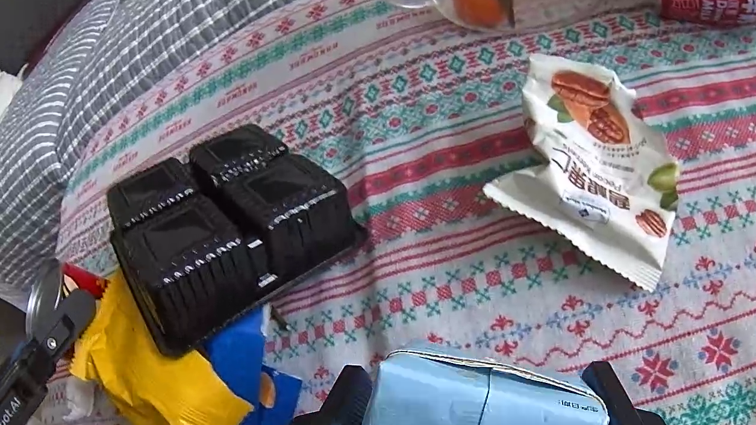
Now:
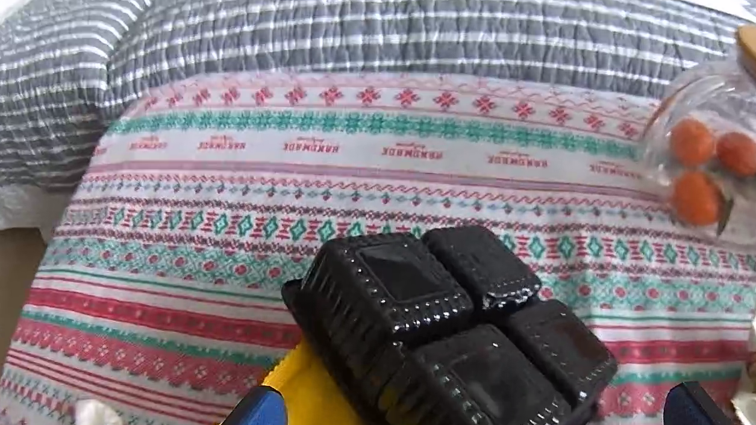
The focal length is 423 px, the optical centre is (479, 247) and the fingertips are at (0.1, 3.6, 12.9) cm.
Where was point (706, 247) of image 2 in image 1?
[505, 41]
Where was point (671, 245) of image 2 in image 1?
[459, 56]
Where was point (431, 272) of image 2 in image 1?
[174, 174]
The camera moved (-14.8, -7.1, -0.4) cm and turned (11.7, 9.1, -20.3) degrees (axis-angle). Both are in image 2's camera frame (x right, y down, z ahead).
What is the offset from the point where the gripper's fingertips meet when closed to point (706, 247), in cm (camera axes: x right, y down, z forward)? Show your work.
Match in image 1: (505, 41)
Lens distortion: too large to triangulate
Estimated depth ≈ 26.9 cm
Right of the camera ≈ 16.1 cm
Down from the camera ≈ 0.0 cm
Offset = (right, down, depth) − fingertips = (16.1, 0.0, 26.9) − (0.1, 3.6, 12.9) = (16.0, -3.6, 14.0) cm
Would closing now pinch that exact spot? no
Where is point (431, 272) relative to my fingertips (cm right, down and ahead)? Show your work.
Match in image 1: (174, 174)
Lens distortion: too large to triangulate
Estimated depth ≈ 15.2 cm
Right of the camera = (x − centre x) × depth / focal length = (431 − 479) × 15.2 / 423 = -1.7 cm
Down from the camera = (y − centre y) × depth / focal length = (272 − 247) × 15.2 / 423 = 0.9 cm
Offset = (right, down, depth) − fingertips = (-1.7, 0.9, 15.2) − (0.1, 3.6, 12.9) = (-1.8, -2.7, 2.3) cm
Would closing now pinch that exact spot? no
